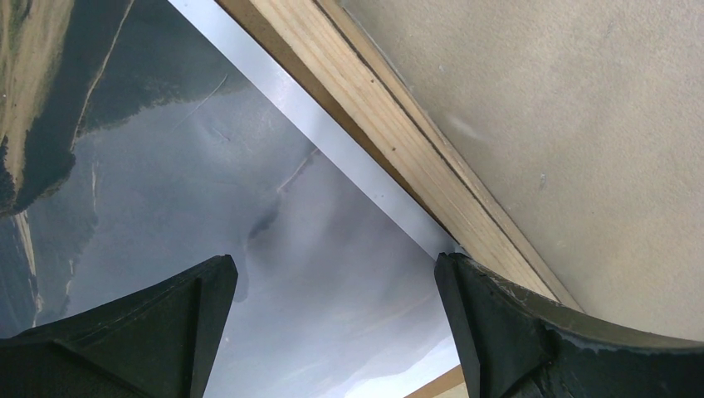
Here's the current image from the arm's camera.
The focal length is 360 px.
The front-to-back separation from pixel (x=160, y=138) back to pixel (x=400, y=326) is 2.4 cm.
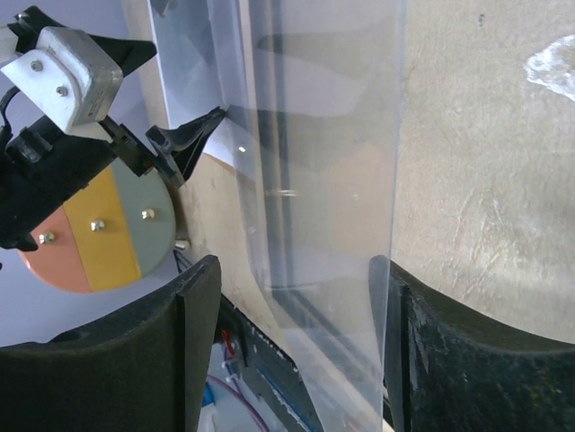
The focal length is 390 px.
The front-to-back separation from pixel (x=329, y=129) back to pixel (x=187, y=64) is 20.8 cm.
